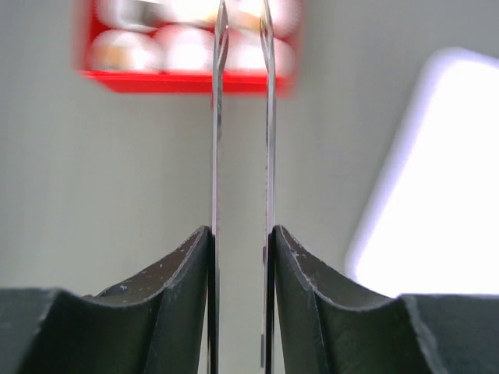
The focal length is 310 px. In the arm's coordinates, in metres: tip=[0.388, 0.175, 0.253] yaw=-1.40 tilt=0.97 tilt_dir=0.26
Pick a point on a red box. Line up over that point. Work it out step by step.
Red box: at (89, 26)
Spot straight below the gripper: (268, 223)
Offset right in the picture: about -0.227 m
Offset up in the picture: about 0.250 m
Picture right, in the arm's axes = (cos(yaw), sin(yaw)) = (cos(-1.40), sin(-1.40)) = (0.170, -0.985)
Picture up, in the arm's axes = (-sin(yaw), cos(yaw)) = (0.985, 0.170)
Move = offset right * picture right + offset up * picture up = -0.227 * (0.170, -0.985) + 0.250 * (0.985, 0.170) = (0.208, 0.266) m
New position = tip + move = (0.388, 0.175) + (0.208, 0.266) = (0.596, 0.441) m
Distance to move = sqrt(0.208^2 + 0.266^2) = 0.338 m
Already lined up (within 0.02 m)? 0.338 >= 0.02, so no
